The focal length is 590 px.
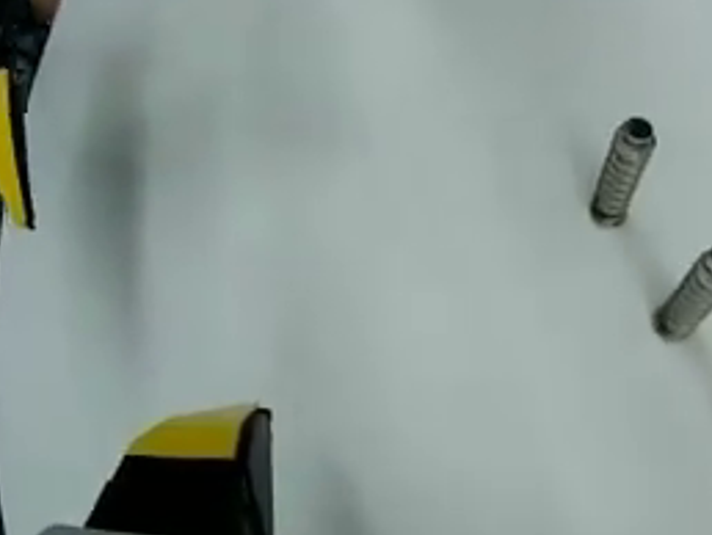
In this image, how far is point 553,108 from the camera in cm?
26.2

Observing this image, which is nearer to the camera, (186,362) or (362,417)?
(362,417)

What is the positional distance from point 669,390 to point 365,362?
4.55 inches

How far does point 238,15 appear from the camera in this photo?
0.329 metres

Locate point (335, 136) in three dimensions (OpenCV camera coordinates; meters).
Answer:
(-0.011, -0.061, 0.274)

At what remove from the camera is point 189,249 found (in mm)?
260

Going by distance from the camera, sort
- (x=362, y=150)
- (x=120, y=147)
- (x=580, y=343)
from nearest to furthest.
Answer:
1. (x=580, y=343)
2. (x=362, y=150)
3. (x=120, y=147)

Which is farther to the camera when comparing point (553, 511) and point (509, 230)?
point (509, 230)

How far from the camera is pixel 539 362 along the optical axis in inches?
8.30

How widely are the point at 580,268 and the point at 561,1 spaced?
17.3 cm

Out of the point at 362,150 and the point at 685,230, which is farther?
the point at 362,150

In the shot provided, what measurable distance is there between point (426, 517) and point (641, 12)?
0.952 feet

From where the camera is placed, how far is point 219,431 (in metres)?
0.090

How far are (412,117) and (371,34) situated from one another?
0.066 metres

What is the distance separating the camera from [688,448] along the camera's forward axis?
0.184 meters

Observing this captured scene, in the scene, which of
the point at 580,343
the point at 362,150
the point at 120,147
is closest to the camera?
the point at 580,343

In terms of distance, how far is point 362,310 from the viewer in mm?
233

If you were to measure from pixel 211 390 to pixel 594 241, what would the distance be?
169 mm

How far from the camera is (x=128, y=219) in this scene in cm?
27.3

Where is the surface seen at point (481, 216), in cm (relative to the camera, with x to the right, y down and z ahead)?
(5.3, -2.1, 24.2)

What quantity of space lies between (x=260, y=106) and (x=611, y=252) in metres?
0.185

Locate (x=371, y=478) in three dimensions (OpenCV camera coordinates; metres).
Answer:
(0.001, 0.076, 0.204)

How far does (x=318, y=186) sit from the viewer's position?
0.263 m
